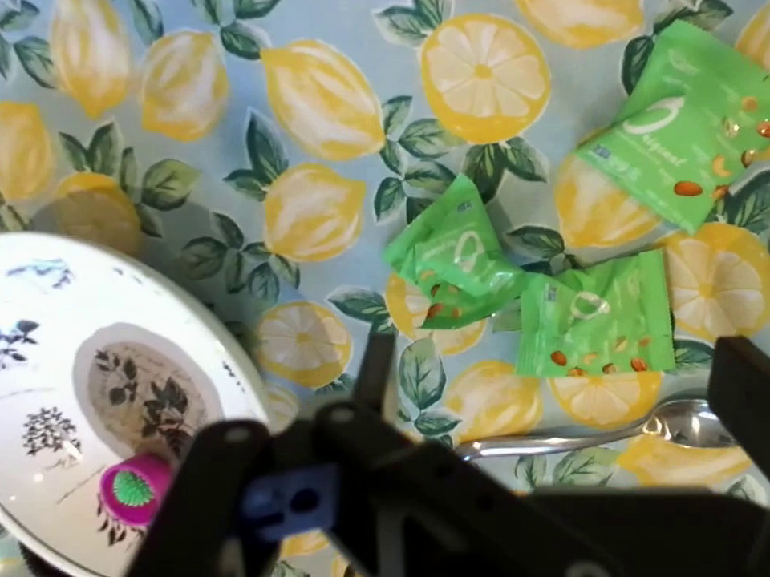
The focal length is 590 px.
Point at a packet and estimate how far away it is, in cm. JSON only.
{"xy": [710, 110], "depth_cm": 31.4}
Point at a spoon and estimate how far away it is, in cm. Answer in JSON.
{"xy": [681, 419], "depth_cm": 39.4}
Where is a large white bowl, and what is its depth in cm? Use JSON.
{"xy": [64, 325], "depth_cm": 49.3}
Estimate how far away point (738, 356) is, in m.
0.145
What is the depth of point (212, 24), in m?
0.383
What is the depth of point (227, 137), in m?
0.410
